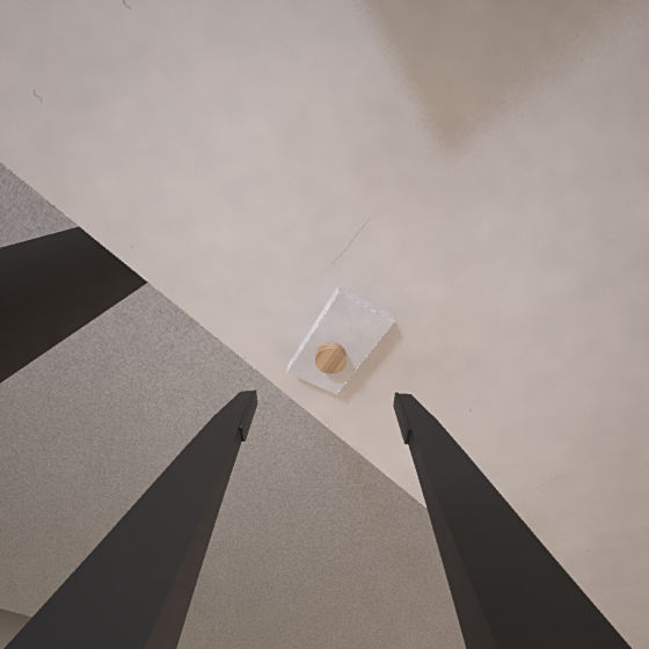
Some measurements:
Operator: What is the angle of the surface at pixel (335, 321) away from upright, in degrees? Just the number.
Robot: 90
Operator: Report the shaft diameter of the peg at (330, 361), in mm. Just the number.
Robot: 20
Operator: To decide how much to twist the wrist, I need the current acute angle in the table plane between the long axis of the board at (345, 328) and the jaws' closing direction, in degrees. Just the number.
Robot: 61
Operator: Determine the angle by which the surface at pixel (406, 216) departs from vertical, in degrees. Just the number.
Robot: 90
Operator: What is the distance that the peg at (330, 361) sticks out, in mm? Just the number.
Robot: 7
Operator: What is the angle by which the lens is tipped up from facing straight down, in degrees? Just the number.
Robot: 30
